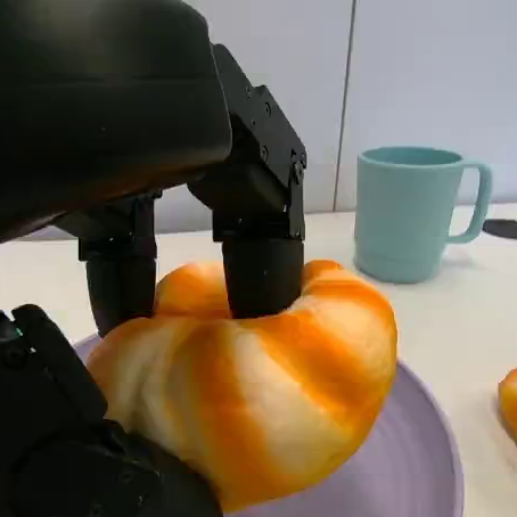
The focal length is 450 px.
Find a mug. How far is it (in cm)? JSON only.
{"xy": [408, 185], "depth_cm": 32.9}
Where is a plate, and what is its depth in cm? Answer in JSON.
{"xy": [395, 495], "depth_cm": 18.7}
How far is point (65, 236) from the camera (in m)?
0.464
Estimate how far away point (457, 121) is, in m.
0.485
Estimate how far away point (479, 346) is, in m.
0.296
